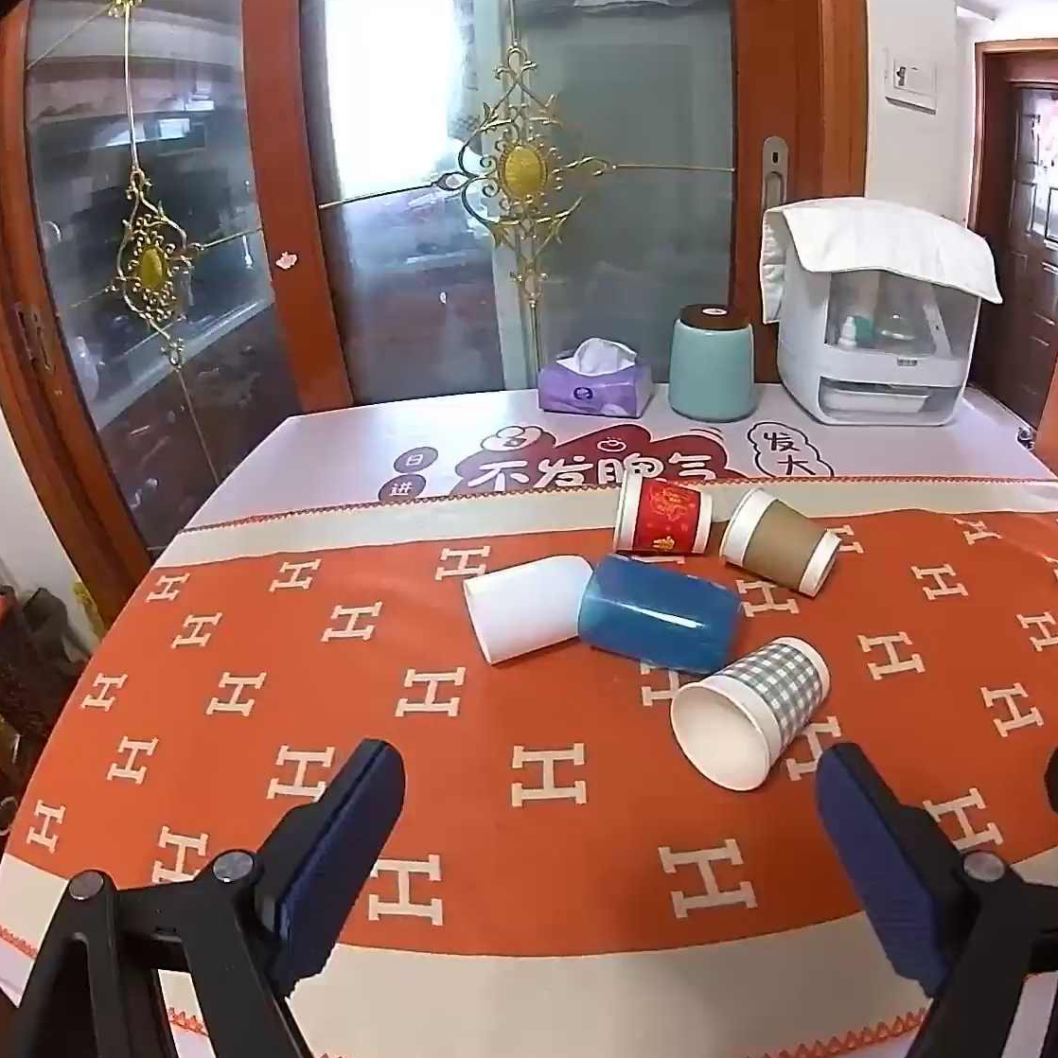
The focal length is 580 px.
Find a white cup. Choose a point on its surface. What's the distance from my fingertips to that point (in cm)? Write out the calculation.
Where the fingertips would meet: at (612, 733), depth ≈ 13.1 cm
White cup: at (524, 607), depth ≈ 39.8 cm
Forward = object depth - fingertip depth = 39.8 - 13.1 = 26.7 cm
Right of the fingertips ≈ -6.1 cm
Down from the fingertips ≈ -1.7 cm
Straight-line distance = √(forward² + right² + down²) = √(26.7² + (-6.1)² + (-1.7)²) = 27.4 cm
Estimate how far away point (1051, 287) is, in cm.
211.6
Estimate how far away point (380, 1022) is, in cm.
22.3
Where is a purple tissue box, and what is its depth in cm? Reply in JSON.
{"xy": [595, 379], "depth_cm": 71.8}
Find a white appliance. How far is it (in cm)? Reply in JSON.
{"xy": [879, 318], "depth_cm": 63.5}
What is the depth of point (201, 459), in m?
0.913
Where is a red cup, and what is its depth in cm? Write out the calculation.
Position in the image: (661, 519)
Edge pixels: (617, 510), (710, 520)
Span in pixels = √((710 - 617)² + (520 - 510)²) = 94 px
Actual span ≈ 7.8 cm
Distance from the camera = focal length · actual span / span in pixels = 580 · 7.8 / 94 = 48.1 cm
